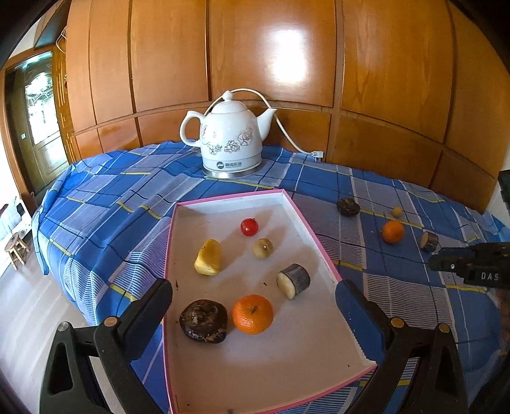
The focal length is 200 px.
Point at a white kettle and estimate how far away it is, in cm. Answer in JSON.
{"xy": [232, 135], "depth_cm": 37.9}
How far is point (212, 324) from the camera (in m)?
0.160
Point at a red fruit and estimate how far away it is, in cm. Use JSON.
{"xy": [248, 224], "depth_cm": 27.3}
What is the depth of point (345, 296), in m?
0.092
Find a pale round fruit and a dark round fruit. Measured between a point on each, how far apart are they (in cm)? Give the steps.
Pale round fruit: at (263, 247), depth ≈ 23.7 cm
Dark round fruit: at (202, 321), depth ≈ 16.1 cm
Gap across the image ≈ 8.4 cm
Depth gap = 23.7 - 16.1 = 7.6 cm
Straight-line distance = √(gap across the image² + depth gap²) = √(8.4² + 7.6²) = 11.3 cm
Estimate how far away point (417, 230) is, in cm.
30.0
